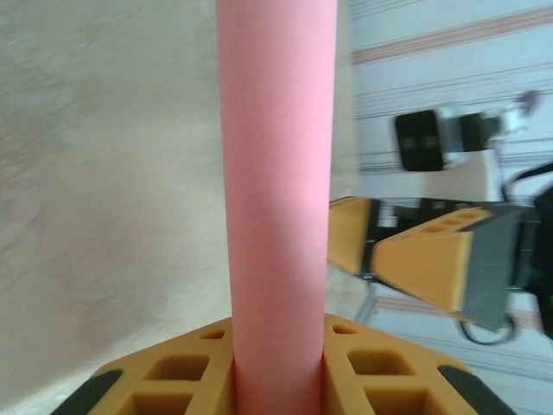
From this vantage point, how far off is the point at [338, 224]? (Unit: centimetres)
That's 24.0 cm.

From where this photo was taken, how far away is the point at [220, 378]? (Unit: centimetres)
About 6.1 cm.

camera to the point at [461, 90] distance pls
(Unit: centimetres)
It's about 57.3 cm away.

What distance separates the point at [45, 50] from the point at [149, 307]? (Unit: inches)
approx 6.1 in

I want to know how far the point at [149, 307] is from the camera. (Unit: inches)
The point at [149, 307] sits about 8.5 in away.

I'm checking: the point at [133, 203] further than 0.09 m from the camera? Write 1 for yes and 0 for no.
1

